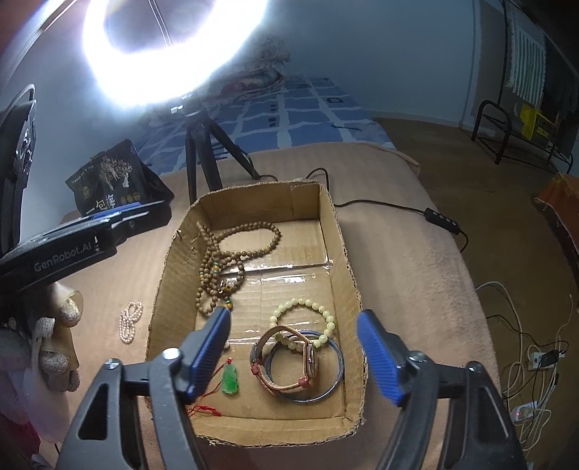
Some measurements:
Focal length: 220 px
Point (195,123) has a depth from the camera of 0.232 meters.
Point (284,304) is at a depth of 0.227 meters.
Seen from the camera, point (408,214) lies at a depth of 0.294 meters.
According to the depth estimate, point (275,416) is 0.159 meters from the camera.
